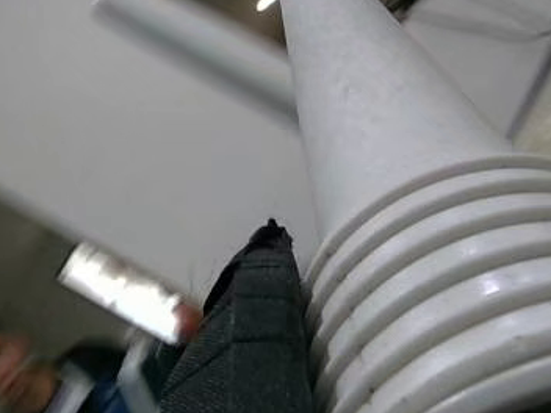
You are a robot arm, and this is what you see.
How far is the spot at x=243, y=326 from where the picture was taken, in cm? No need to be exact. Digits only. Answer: 7
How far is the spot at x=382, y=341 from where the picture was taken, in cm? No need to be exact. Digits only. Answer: 7
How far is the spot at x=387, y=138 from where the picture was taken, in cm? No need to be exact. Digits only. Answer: 10
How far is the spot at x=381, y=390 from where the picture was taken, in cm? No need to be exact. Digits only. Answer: 7
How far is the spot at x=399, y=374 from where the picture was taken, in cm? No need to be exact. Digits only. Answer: 7
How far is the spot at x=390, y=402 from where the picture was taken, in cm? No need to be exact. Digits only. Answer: 7
